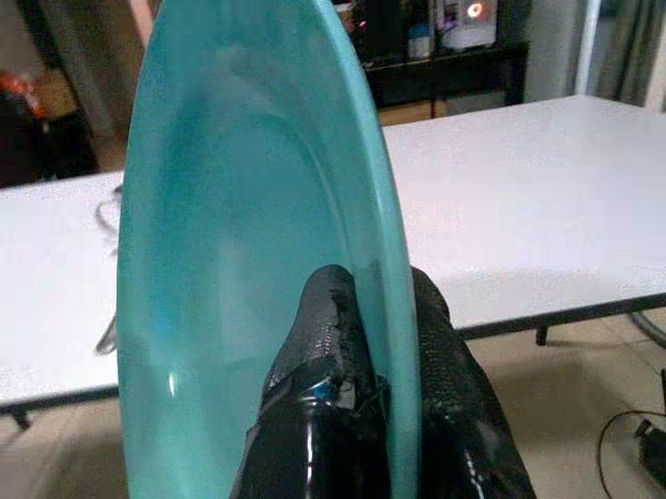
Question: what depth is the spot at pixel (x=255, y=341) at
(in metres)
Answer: About 0.146 metres

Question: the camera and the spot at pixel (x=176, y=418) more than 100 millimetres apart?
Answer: Yes

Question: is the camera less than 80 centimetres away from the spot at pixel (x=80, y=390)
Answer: Yes

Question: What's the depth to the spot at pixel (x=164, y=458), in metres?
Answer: About 0.185 metres

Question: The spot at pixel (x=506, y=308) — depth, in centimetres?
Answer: About 34.5 centimetres

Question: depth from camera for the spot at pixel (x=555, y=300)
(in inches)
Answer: About 13.5 inches

